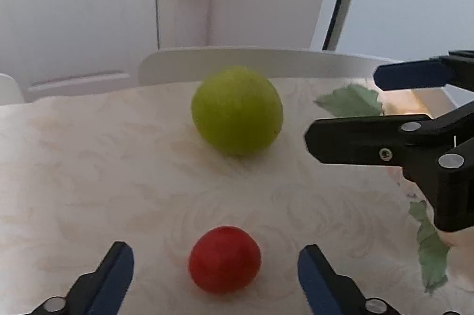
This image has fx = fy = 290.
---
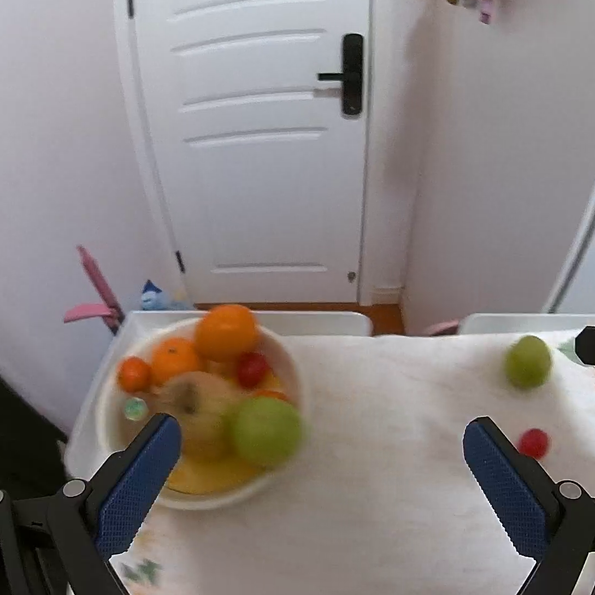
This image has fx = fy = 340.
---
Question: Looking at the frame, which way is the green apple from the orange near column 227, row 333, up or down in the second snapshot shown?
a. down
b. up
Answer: a.

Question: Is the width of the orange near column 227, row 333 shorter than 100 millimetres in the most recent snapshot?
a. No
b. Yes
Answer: b.

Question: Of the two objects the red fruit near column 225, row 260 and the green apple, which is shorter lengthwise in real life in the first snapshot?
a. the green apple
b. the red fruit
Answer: b.

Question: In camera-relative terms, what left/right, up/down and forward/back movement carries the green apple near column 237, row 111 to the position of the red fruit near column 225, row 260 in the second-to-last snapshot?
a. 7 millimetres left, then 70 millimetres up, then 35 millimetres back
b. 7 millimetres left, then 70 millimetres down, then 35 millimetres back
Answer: b.

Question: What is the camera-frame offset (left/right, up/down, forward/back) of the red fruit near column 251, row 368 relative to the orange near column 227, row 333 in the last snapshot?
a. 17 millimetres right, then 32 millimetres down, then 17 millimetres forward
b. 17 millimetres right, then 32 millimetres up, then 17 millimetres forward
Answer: a.

